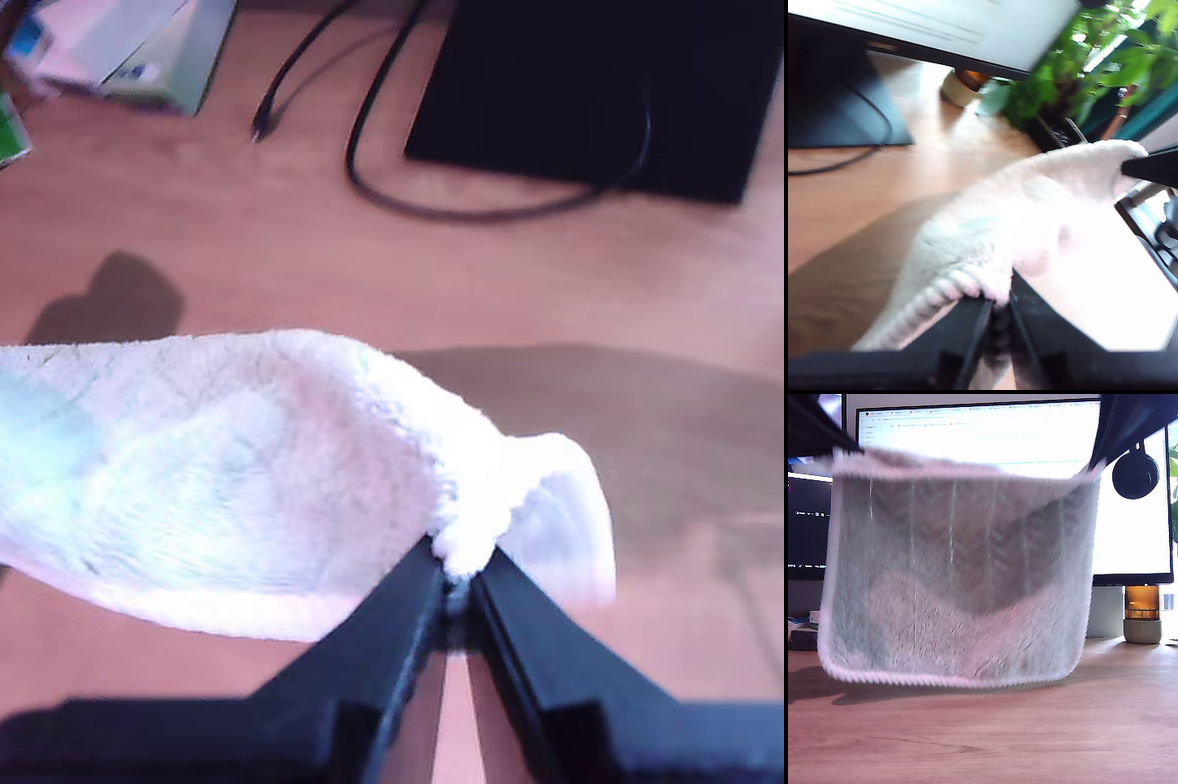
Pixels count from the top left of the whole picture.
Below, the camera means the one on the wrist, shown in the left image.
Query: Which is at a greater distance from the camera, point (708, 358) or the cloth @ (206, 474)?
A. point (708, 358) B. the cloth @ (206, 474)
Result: A
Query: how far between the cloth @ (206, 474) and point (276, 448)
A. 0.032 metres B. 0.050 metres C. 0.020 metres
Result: C
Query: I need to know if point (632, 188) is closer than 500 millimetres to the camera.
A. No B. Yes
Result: B
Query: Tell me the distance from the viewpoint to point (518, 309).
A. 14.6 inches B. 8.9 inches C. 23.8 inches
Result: A
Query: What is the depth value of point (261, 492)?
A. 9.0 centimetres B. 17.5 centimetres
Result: B
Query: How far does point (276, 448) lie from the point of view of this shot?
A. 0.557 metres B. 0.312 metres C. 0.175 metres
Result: C
